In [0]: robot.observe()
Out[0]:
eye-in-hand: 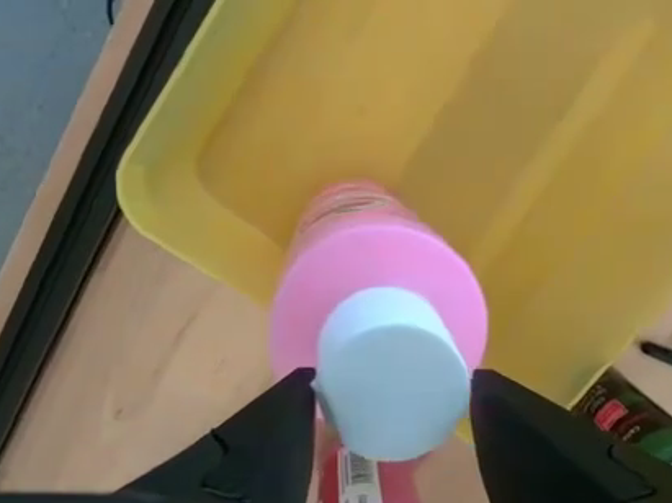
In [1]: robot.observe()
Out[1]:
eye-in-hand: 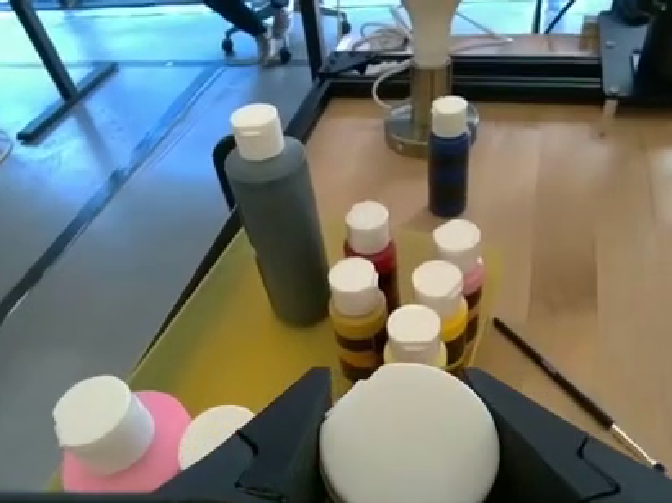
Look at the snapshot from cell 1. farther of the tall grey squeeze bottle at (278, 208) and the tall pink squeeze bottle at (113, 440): The tall grey squeeze bottle.
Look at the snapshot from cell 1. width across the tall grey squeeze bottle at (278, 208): 4.6 centimetres.
